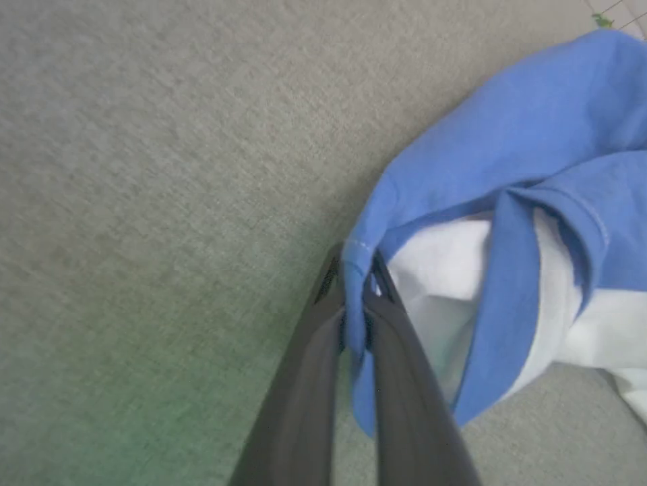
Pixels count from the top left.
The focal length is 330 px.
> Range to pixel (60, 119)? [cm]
9.5
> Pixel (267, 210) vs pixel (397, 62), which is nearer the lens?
pixel (267, 210)
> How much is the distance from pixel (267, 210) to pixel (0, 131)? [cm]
7.6
